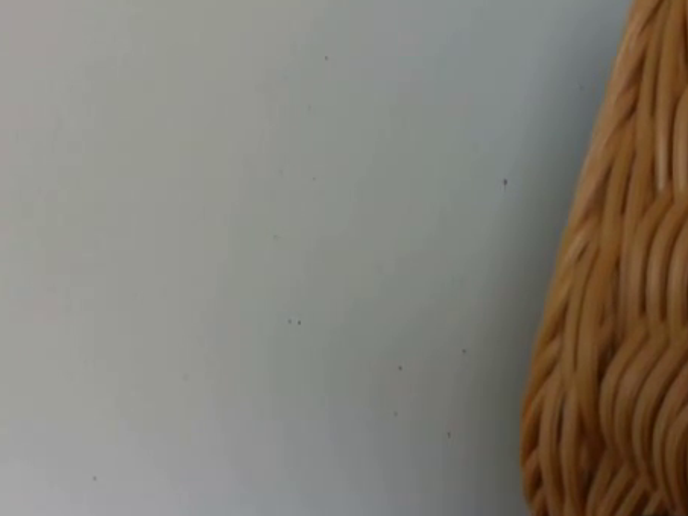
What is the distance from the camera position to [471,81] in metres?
0.26

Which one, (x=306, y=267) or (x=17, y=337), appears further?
(x=306, y=267)

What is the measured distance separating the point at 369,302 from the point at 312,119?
49mm

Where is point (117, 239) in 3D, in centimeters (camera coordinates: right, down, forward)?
(-4.7, -0.4, 20.0)

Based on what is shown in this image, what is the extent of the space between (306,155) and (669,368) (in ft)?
0.39

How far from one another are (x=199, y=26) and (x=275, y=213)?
45mm

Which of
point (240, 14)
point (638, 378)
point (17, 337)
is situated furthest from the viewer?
point (240, 14)

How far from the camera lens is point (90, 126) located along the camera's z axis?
0.645ft

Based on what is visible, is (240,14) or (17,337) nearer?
(17,337)

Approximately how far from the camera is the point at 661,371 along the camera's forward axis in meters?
0.14

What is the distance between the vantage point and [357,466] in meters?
0.24

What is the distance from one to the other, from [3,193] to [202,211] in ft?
0.14

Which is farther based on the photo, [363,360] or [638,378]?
[363,360]

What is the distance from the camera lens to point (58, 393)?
0.19 meters

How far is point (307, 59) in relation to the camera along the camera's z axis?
234mm

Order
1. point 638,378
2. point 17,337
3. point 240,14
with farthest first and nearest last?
point 240,14
point 17,337
point 638,378

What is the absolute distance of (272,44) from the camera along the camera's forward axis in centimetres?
22.8

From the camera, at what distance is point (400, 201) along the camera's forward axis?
0.821ft

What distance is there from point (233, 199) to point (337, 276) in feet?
0.12

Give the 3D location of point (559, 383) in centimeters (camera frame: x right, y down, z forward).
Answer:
(4.0, 2.3, 16.9)

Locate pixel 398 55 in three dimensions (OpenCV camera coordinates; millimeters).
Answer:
(15, -54, 253)

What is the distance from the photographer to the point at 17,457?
0.18 meters

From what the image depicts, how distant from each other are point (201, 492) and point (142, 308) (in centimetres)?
4.4
